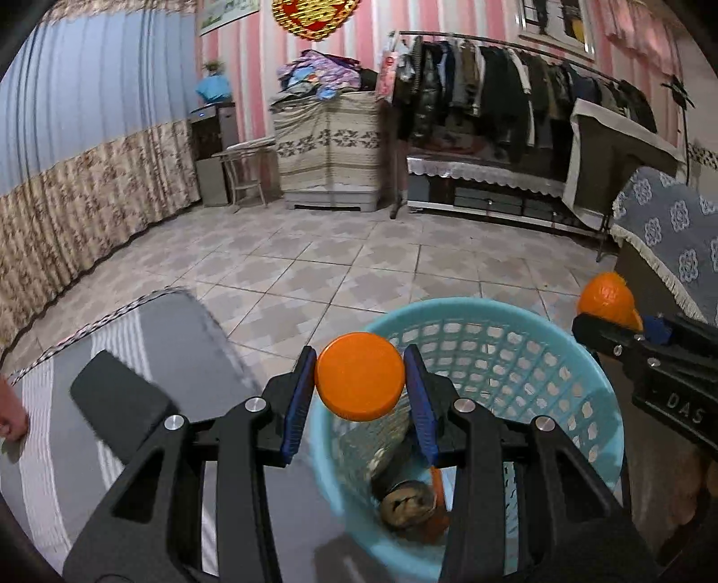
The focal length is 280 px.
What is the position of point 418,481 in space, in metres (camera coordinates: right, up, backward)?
(0.068, -0.223, -0.253)

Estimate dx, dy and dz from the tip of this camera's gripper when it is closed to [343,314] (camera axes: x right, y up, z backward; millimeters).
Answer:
(-55, -69, -893)

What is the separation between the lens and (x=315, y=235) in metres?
1.620

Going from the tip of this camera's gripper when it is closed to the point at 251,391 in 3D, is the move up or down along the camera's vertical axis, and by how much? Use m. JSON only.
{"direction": "down", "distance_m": 0.054}

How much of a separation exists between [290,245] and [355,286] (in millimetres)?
569

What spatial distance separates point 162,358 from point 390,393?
0.249 metres

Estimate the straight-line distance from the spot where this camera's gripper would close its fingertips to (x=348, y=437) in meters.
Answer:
0.113

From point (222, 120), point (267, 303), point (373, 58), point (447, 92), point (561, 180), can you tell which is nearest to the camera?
point (267, 303)

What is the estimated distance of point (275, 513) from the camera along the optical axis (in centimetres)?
12.2

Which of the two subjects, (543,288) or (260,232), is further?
(260,232)

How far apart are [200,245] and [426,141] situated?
1589 mm

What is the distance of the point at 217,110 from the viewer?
1.885 meters

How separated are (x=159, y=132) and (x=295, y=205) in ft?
5.204

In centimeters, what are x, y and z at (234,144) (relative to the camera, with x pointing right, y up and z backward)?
(-117.8, 135.1, -220.6)

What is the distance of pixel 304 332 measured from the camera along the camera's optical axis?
0.943m

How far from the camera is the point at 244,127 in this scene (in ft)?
7.187

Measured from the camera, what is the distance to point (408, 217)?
183.5cm

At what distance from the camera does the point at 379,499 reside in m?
0.237

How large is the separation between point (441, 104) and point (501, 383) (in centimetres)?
161.9

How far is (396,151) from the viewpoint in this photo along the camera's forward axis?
1.853 m

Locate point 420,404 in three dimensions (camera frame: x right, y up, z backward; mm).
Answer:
(20, -38, -83)

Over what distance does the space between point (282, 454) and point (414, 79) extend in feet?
6.046

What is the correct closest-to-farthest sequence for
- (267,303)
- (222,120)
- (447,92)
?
1. (267,303)
2. (447,92)
3. (222,120)

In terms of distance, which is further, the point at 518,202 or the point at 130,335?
the point at 518,202

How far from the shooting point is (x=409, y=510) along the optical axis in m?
0.199

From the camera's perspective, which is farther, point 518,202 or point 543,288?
point 518,202

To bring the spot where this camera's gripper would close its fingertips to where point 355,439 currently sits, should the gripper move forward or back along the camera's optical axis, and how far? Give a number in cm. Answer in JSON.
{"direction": "forward", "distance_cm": 9.0}
